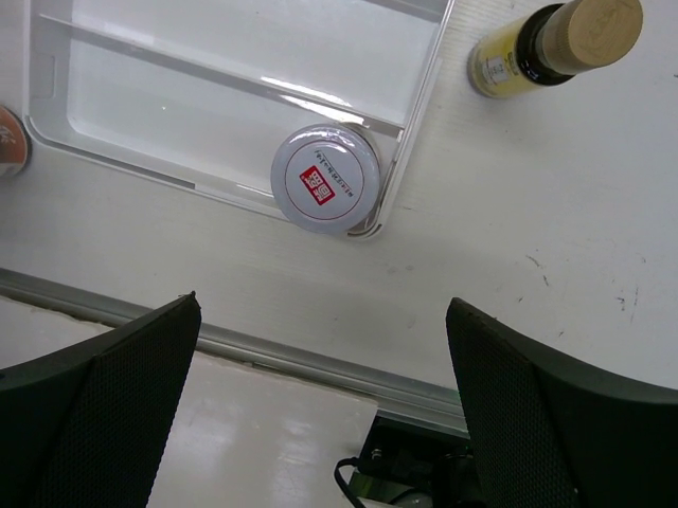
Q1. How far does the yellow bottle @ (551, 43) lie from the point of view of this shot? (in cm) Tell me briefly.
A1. It's roughly 17.2 cm from the lens.

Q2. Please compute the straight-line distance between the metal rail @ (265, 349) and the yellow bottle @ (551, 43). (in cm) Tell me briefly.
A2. That's roughly 33.0 cm.

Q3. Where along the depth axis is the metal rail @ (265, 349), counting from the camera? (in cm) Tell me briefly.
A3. The depth is 40.0 cm.

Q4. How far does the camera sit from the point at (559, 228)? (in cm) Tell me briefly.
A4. Looks like 33.4 cm.

